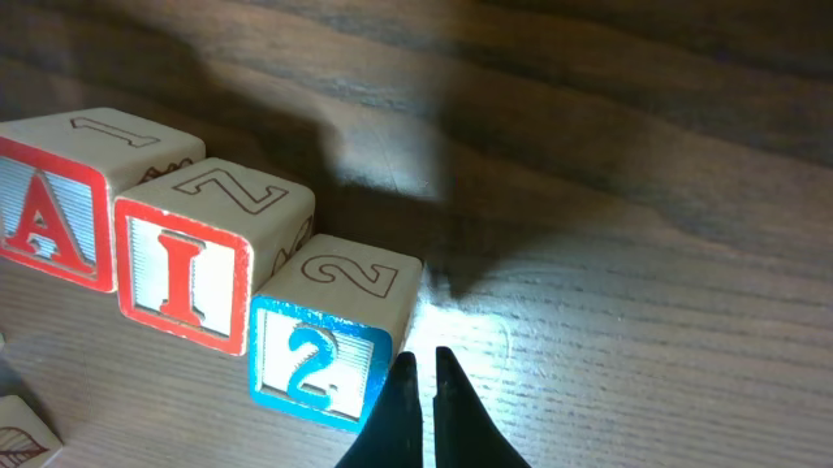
Operator: Say whether I should move up or down, in my camera's view, to point at the block located at 80,155.
Robot: up
Operator: how far sideways is the block located at 80,155 from the tool tip
Robot: left by 0.064 metres
Operator: How far in the gripper's pointing direction does the block located at 80,155 lie beyond the fingertips?
Robot: about 0.007 metres
Operator: How far vertically does the cube located at 215,221 sit from the gripper's forward line, in the gripper's own frame?
Robot: up by 0.040 metres
Operator: In image terms, is the cube located at 215,221 left of the end effector?
Robot: yes
